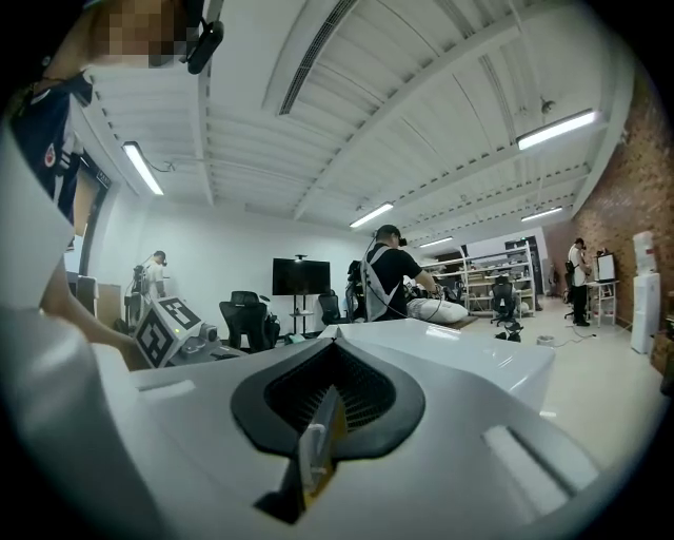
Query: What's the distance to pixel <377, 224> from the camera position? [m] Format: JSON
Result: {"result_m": 4.469}
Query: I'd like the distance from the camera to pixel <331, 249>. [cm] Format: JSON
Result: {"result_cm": 414.0}
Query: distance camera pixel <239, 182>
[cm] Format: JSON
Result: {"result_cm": 247.2}
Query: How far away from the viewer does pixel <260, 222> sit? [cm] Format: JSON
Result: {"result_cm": 329.4}
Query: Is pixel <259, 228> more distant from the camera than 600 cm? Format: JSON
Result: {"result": false}
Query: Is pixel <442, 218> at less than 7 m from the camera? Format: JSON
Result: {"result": true}
